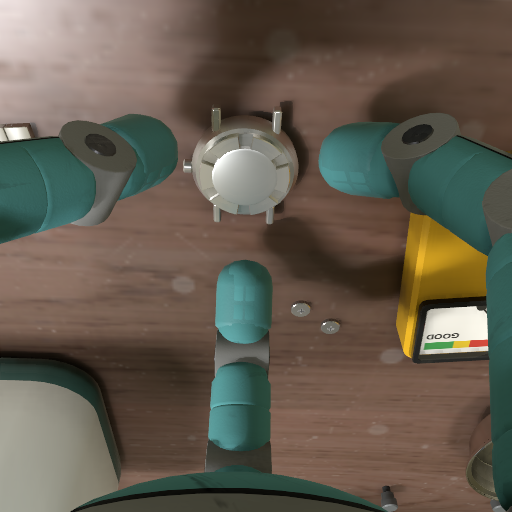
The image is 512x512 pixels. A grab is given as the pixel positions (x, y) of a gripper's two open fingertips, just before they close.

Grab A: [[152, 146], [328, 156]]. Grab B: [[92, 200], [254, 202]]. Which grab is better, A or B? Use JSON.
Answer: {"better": "A", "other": "finger_hits_object"}

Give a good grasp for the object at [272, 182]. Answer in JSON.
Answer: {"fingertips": [[153, 158], [325, 171]]}

